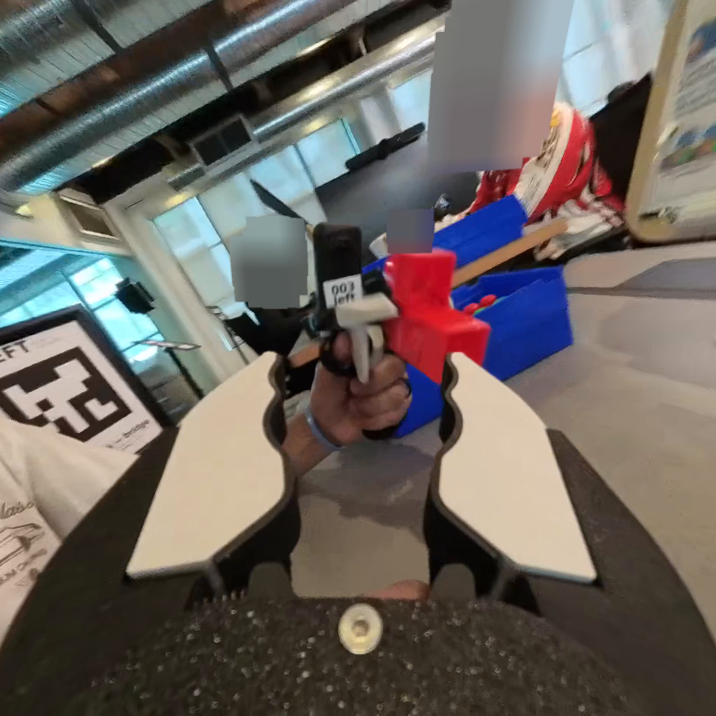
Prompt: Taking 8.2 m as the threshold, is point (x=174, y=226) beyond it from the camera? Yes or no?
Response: no

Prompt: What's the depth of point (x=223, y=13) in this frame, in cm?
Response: The camera is 292.1 cm from point (x=223, y=13).

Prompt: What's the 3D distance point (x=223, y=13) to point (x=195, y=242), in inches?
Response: They're about 108.3 in apart.

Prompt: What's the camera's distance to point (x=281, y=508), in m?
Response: Close to 0.069 m.

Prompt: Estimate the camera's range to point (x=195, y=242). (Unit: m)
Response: Somewhere near 5.157 m.

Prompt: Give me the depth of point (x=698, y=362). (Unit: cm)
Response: Looks like 32.2 cm.

